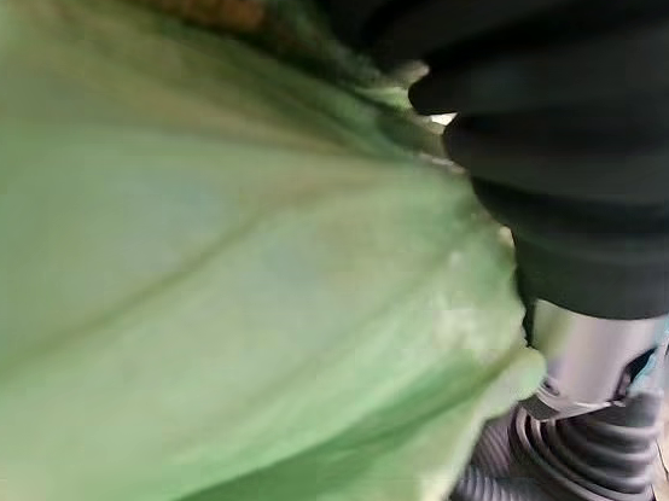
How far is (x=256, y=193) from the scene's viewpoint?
0.247 feet

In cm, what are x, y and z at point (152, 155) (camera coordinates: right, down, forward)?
(-3.3, -1.7, 7.0)

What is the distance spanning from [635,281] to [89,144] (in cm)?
10.3

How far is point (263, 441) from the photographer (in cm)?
7.0

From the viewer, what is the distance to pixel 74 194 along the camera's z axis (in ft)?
0.21

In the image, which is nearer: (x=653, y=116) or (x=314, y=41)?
(x=653, y=116)

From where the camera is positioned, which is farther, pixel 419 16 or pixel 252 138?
pixel 252 138

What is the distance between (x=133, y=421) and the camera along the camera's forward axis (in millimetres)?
61

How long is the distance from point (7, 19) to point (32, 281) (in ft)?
0.14

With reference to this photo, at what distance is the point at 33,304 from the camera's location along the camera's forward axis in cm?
6.0

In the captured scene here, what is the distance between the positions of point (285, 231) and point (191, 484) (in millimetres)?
51

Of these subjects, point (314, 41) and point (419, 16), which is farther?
point (314, 41)

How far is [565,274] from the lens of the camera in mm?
79

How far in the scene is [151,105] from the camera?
0.07 meters

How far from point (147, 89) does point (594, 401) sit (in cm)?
12.9

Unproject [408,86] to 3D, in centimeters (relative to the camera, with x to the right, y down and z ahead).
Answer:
(1.3, -2.9, 7.0)

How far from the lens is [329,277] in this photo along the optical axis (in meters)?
0.08

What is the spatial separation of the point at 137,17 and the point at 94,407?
2.68 inches

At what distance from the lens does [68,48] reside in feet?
0.22

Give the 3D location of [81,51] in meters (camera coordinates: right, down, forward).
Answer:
(-0.045, -0.035, 0.068)

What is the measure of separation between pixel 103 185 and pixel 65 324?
2.5 cm
